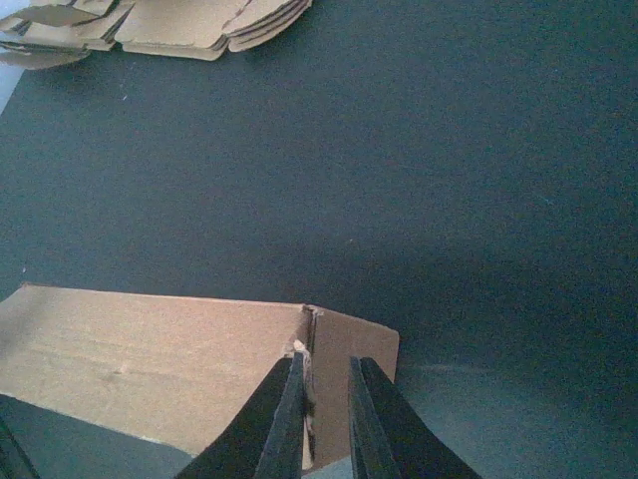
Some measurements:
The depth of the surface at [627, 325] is 15.7 centimeters.
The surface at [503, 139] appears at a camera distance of 20.2 centimeters.
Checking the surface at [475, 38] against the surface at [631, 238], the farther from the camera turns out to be the surface at [475, 38].
